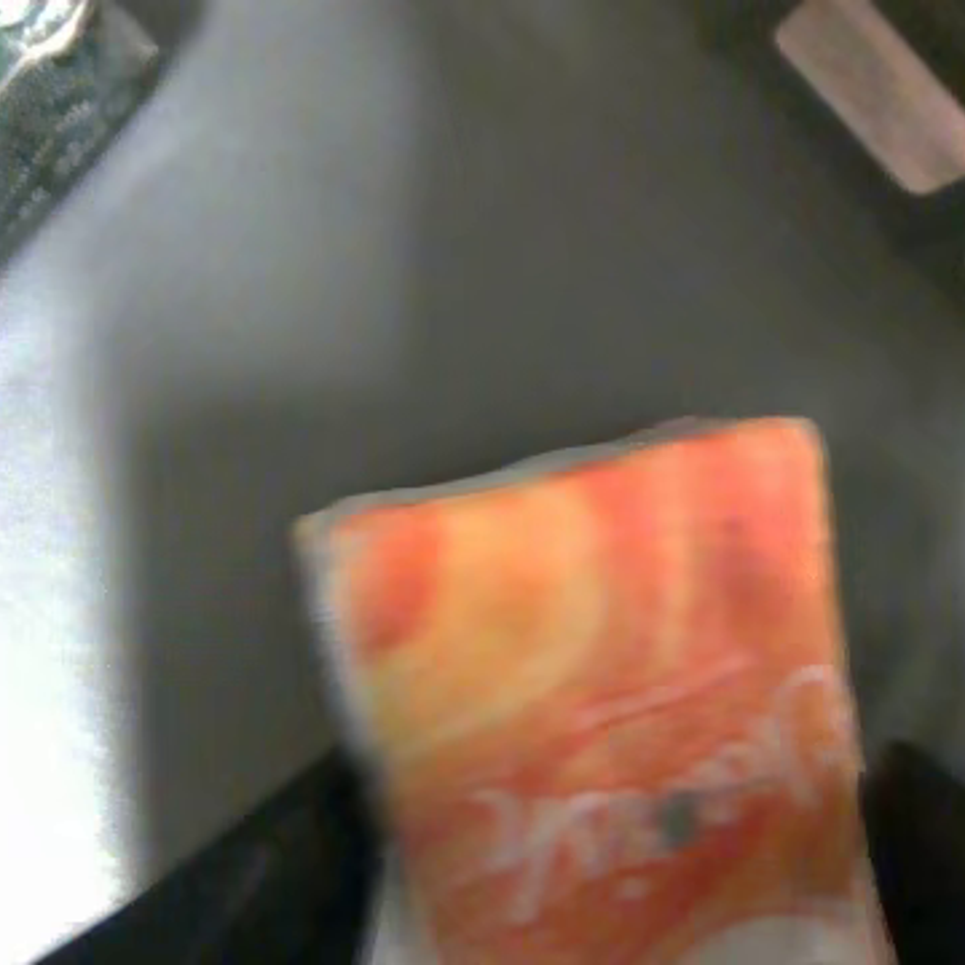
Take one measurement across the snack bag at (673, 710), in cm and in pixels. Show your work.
Real size ≈ 4.8 cm
Opposite edges: (363, 754), (844, 687)
Size in pixels = √((844 − 363)² + (754 − 687)²) = 486 px
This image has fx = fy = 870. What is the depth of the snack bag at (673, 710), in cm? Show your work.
Depth = focal length × real size ÷ size in pixels = 870 × 4.8 ÷ 486 = 8.6 cm
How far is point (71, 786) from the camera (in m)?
0.092
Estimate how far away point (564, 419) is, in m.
0.107
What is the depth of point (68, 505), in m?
0.091
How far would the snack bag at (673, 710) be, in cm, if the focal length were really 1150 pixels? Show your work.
Depth = focal length × real size ÷ size in pixels = 1150 × 4.8 ÷ 486 = 11.4 cm
